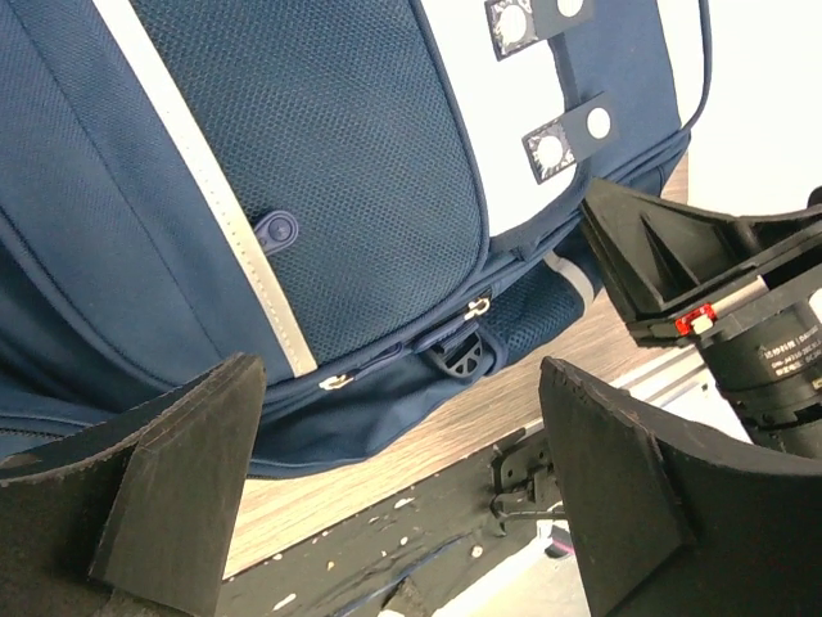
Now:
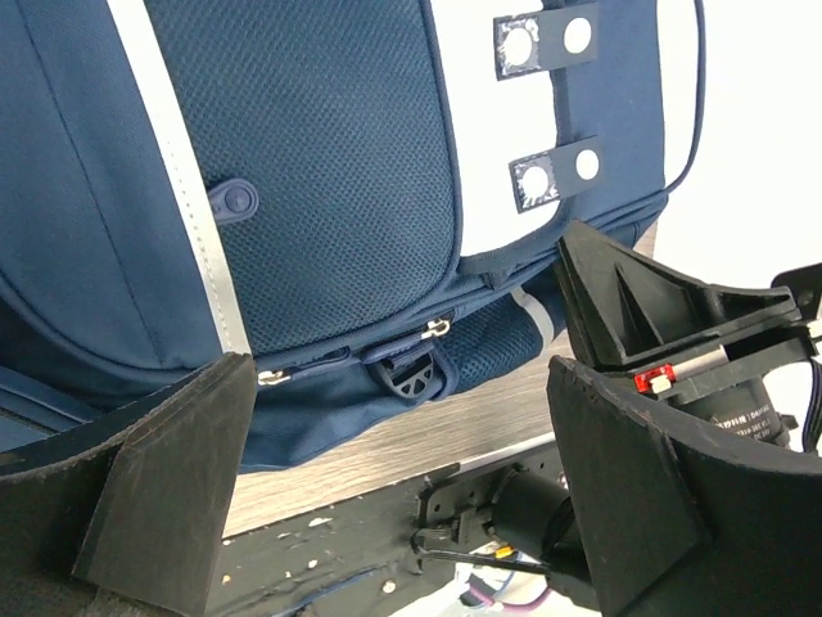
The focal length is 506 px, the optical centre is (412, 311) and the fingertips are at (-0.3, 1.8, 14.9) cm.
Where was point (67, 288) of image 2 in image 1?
[143, 327]
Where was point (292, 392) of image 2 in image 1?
[356, 390]
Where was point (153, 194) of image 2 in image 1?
[208, 241]
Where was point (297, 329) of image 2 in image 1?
[352, 335]
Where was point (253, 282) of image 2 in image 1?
[306, 299]
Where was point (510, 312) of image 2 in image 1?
[546, 279]
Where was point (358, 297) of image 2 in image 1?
[402, 295]
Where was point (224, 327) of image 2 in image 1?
[288, 345]
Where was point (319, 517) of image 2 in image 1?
[402, 498]
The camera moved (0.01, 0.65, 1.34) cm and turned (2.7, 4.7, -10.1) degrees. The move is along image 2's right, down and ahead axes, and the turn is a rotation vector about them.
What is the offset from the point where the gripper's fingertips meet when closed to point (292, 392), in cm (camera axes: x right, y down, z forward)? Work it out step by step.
Match in image 1: (356, 390)
Lens distortion: small
Without the rotation = (356, 390) rotated by (-2.7, -4.7, 10.1) degrees = (298, 401)
Parallax in y = 401 - 392 = 9 px, too small to triangulate
Depth by eye: about 21.6 cm
Right of the camera = (x - centre x) * depth / focal length = (292 - 412) * 21.6 / 506 = -5.1 cm
Down from the camera = (y - centre y) * depth / focal length = (392 - 311) * 21.6 / 506 = 3.5 cm
From the fingertips = (right, down, depth) - fingertips = (-5.1, 3.5, 21.6) - (-0.3, 1.8, 14.9) = (-4.8, 1.7, 6.7) cm
Is that point where the fingertips would close? no
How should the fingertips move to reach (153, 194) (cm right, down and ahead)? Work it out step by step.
Match in image 1: (208, 241)
Lens distortion: small
Without the rotation = (208, 241) rotated by (-2.7, -4.7, 10.1) degrees = (174, 224)
Parallax in y = 224 - 194 = 30 px
Pixels from centre = 224 - 311 = -87 px
Depth = (focal length * move down - pixels from centre * move ahead) / parallax = (506 * 0.65 - (-87) * 1.34) / 30 = (328.9 - (-116.58)) / 30 = 445.48 / 30 = 14.8 cm
Right of the camera = (x - centre x) * depth / focal length = (153 - 412) * 14.8 / 506 = -7.6 cm
Down from the camera = (y - centre y) * depth / focal length = (194 - 311) * 14.8 / 506 = -3.4 cm
From the fingertips = (right, down, depth) - fingertips = (-7.6, -3.4, 14.8) - (-0.3, 1.8, 14.9) = (-7.3, -5.2, -0.1) cm
Is that point where the fingertips would close? no
